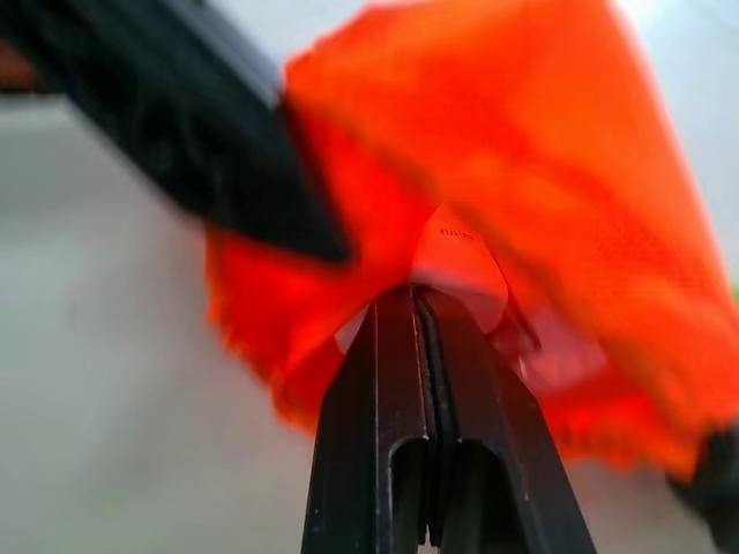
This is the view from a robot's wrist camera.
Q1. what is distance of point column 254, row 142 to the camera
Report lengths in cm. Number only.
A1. 7.6

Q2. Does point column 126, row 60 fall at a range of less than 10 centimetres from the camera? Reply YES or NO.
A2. YES

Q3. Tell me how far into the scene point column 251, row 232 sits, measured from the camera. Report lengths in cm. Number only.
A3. 8.3

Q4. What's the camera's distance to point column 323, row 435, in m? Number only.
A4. 0.060

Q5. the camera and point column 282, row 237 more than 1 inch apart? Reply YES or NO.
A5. YES

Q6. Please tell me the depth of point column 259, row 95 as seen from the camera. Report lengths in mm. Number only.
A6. 76

